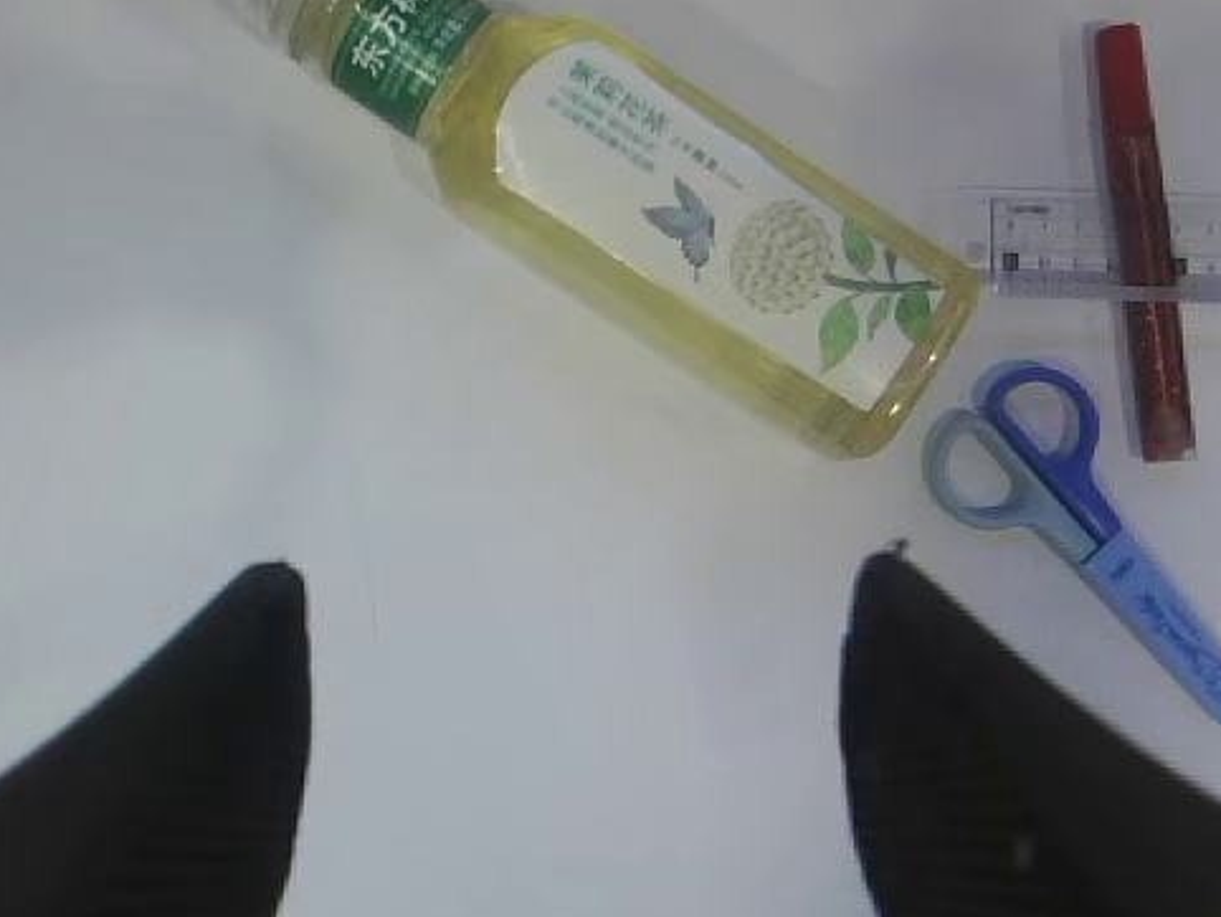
How long is the bottle label @ (599, 145) physically? Report lengths in inches. Roughly is fine. Write numbers in words.
Answer: Five inches
Looking at this photo, what's the depth of the bottle label @ (599, 145)? Report lengths in inches. Roughly is fine. Write numbers in words.
Answer: Twelve inches
Would the bottle label @ (599, 145) go between two walls 1 inch apart?
Answer: No
